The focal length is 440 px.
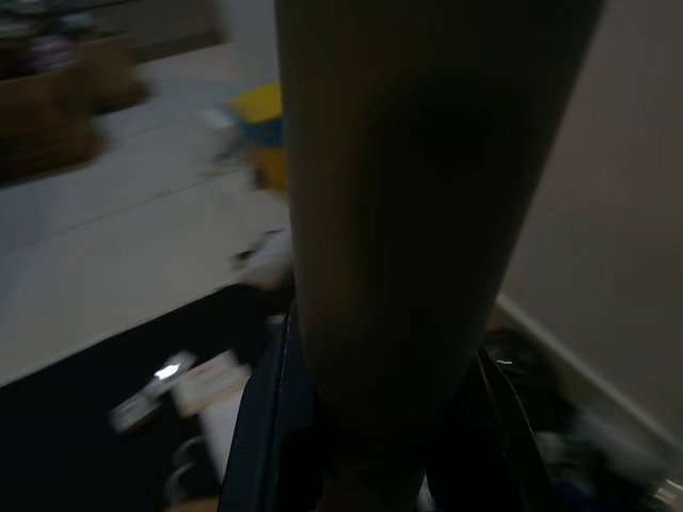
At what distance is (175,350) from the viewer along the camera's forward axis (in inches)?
36.54

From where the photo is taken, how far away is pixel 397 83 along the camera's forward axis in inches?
1.64

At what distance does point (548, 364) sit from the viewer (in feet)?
2.66

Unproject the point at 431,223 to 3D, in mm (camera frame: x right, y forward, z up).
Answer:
(10, 49, 4)

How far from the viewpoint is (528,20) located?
0.04 meters

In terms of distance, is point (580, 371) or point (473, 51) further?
point (580, 371)

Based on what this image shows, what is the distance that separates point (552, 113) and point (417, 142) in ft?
0.05

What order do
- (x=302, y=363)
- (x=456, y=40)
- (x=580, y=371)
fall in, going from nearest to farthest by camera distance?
(x=456, y=40)
(x=302, y=363)
(x=580, y=371)

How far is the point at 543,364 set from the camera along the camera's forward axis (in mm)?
811

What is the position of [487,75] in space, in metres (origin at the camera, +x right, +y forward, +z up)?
(0.013, 0.040, 0.017)

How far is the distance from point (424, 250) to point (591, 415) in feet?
2.86

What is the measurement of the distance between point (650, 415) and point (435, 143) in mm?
852

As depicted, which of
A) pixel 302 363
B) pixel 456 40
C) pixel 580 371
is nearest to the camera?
pixel 456 40

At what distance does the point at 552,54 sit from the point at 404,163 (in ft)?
0.06

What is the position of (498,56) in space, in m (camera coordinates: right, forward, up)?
(0.014, 0.039, 0.018)

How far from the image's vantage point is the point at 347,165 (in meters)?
0.05

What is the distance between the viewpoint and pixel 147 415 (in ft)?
2.69

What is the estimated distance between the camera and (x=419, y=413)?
0.06 meters

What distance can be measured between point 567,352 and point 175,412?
0.74 meters

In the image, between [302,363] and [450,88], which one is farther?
[302,363]

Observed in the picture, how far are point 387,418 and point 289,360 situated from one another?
0.02m

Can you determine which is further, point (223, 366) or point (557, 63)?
point (223, 366)

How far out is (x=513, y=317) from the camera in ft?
2.81
